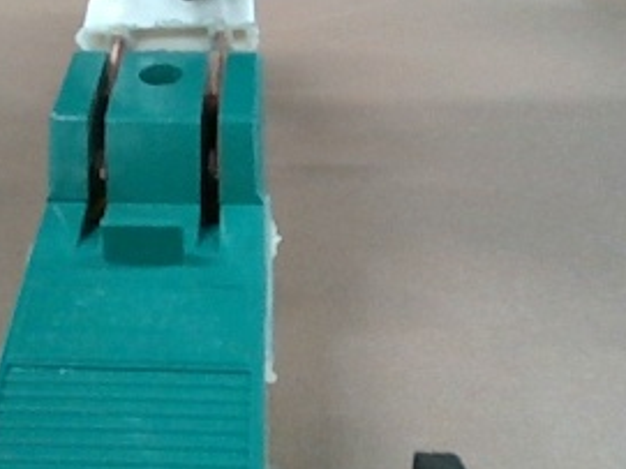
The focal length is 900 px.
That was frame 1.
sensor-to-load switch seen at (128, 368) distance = 14.0 centimetres
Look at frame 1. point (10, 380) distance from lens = 13.7 centimetres
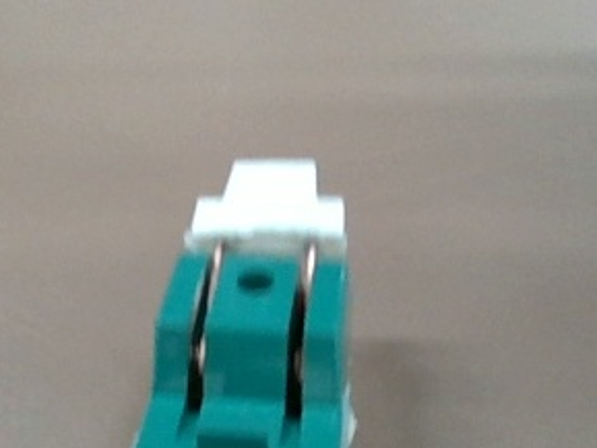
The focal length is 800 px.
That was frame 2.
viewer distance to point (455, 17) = 46.1 centimetres
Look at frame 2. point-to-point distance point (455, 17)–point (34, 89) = 23.1 centimetres
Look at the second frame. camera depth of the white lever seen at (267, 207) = 20.6 centimetres
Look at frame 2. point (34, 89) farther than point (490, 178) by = 7.4 centimetres
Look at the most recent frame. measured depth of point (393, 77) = 39.5 centimetres
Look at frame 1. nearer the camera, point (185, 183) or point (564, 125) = point (185, 183)
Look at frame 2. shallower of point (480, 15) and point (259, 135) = point (259, 135)
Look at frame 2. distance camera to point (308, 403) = 17.2 centimetres
